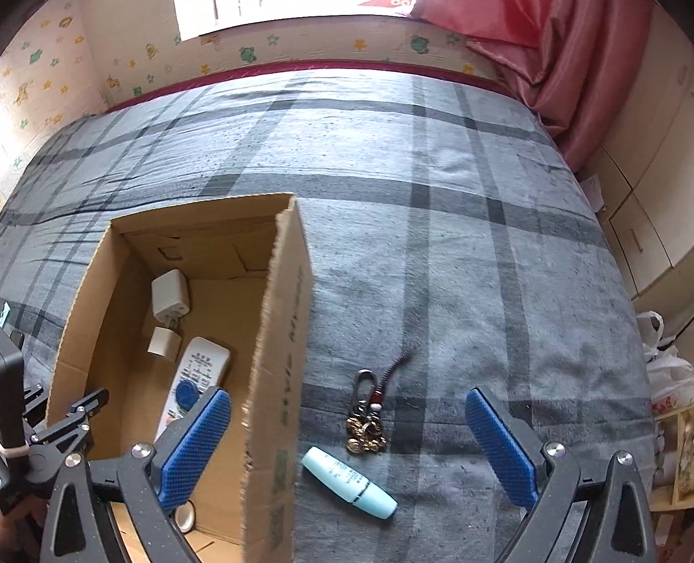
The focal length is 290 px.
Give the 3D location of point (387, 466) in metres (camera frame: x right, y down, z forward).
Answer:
(0.035, 0.159, 0.210)

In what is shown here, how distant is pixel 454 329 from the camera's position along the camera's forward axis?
0.912 ft

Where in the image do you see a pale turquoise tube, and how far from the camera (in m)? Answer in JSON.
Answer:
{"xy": [350, 484], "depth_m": 0.185}

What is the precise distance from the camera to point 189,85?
0.899 meters

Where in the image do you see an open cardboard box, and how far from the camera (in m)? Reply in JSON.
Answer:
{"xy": [280, 355], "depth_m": 0.180}

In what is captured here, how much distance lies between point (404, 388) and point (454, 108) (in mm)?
634

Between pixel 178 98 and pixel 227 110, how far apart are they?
12.40 inches

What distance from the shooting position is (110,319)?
0.226m

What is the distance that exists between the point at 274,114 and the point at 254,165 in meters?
0.201

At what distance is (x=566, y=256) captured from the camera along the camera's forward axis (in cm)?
33.0

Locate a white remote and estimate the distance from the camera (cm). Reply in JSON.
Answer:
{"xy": [197, 369], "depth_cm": 23.3}

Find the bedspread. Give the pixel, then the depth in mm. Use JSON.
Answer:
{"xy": [449, 216], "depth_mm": 367}

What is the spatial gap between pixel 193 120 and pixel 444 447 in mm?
823

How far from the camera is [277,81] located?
641 mm

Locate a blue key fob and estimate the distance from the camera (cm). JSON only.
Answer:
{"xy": [187, 395], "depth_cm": 21.5}

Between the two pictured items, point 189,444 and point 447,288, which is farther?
point 447,288

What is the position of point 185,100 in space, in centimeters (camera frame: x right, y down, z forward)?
(-49.1, -56.7, 64.9)

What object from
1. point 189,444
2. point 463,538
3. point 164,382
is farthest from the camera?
point 164,382

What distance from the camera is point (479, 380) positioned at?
0.246 metres

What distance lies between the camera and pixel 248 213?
228mm

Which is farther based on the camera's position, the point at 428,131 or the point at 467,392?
the point at 428,131

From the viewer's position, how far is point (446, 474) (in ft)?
0.654

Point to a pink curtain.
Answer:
(543, 44)
